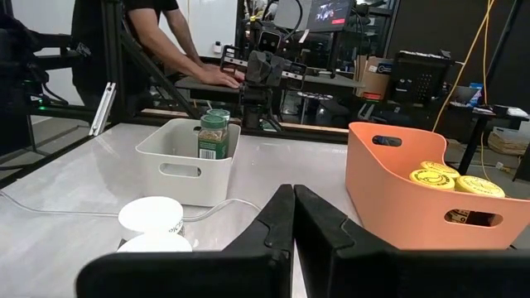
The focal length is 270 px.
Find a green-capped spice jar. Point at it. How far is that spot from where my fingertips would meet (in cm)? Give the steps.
Where the fingertips would meet: pixel (294, 195), depth ≈ 10.9 cm
Green-capped spice jar: pixel (212, 133), depth ≈ 46.0 cm
Ahead = object depth - fingertip depth = 46.0 - 10.9 = 35.1 cm
Right of the fingertips ≈ -10.6 cm
Down from the fingertips ≈ -4.6 cm
Straight-line distance = √(ahead² + right² + down²) = √(35.1² + (-10.6)² + (-4.6)²) = 37.0 cm
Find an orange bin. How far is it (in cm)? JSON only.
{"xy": [402, 207], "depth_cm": 30.8}
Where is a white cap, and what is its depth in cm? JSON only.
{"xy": [151, 214], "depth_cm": 19.6}
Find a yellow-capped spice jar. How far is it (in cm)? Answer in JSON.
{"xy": [426, 177], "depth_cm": 32.8}
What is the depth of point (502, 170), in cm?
344.1
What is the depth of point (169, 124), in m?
0.502
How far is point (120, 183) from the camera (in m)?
0.448
